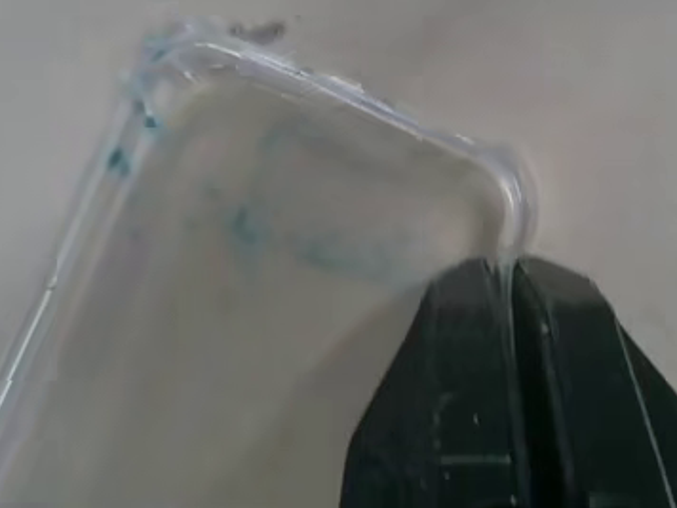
Is pixel 187,120 nearer than 1.7 inches to the camera or not?

No

Is pixel 442,436 nearer than 1 inch to the camera or not?

No

Is pixel 413,99 nearer than 5 inches to the camera or not?

Yes

Is pixel 618,442 nearer than 5 inches to the camera or not?

Yes

Is pixel 590,364 nearer than 4 inches to the camera or not?

Yes

Is pixel 474,467 nearer than 1 inch to the camera or not?

No

What's the distance from my viewpoint to pixel 588,347? Answer in inches.

Approx. 2.8 inches

